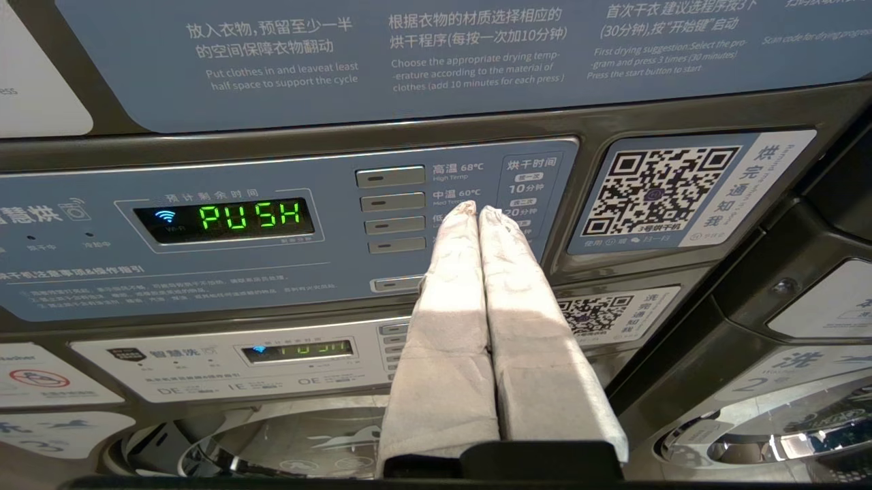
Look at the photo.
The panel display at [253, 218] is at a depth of 19 cm.
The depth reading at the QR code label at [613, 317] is 34 cm.
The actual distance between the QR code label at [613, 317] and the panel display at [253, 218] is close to 27 cm.
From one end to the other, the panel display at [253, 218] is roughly 7 cm.
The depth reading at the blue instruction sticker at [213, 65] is 14 cm.
